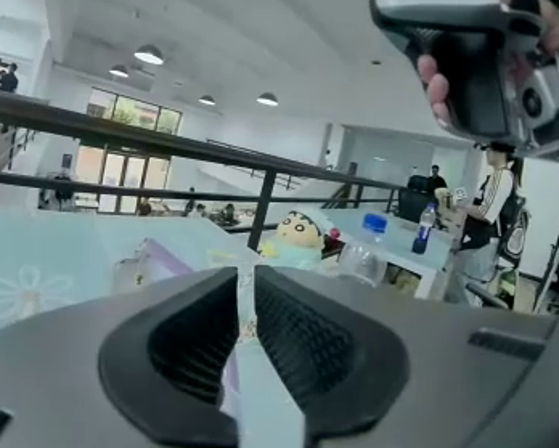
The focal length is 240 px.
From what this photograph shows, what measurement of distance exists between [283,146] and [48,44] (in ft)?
20.03

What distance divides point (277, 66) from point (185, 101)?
298.3 centimetres

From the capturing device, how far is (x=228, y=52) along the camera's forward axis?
16.676ft

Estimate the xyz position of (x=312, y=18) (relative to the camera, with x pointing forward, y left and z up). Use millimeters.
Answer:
(3274, -703, 3564)

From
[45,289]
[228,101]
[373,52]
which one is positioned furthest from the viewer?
[228,101]

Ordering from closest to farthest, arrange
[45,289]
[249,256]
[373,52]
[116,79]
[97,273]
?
[45,289], [97,273], [249,256], [373,52], [116,79]

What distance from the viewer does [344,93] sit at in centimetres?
517.4

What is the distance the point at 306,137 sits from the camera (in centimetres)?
602.1

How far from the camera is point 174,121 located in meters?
6.37

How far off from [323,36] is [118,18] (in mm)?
4810

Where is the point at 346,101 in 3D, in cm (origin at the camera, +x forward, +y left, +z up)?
(520.7, -167.1, 282.6)

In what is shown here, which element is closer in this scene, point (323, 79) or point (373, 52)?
point (373, 52)

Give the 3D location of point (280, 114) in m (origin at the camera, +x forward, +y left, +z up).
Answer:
(6.267, -0.068, 3.023)

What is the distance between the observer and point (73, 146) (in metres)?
5.20

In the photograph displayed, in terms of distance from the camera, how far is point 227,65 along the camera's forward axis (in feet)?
19.31

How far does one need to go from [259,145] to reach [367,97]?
3.33m

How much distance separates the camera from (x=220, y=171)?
6.95 metres

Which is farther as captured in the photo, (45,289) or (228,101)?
(228,101)

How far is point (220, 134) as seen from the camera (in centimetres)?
739.9

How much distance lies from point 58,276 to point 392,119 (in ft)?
18.74

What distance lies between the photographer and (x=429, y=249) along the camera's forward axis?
4.124 feet

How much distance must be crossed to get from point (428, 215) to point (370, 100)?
4.95 meters

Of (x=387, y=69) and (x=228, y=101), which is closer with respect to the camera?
(x=387, y=69)
